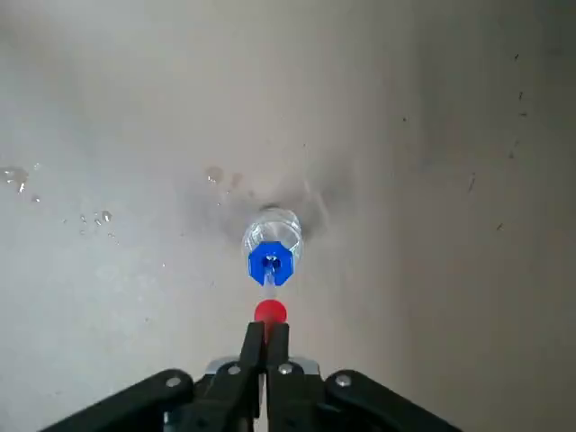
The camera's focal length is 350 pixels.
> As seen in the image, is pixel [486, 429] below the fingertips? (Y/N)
Y.
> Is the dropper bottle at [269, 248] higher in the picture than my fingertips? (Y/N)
Y.
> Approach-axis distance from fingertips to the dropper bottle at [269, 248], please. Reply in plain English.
The axial distance from the jaws to the dropper bottle at [269, 248] is 4.6 in.
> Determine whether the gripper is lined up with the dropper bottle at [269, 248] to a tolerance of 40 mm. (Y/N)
Y
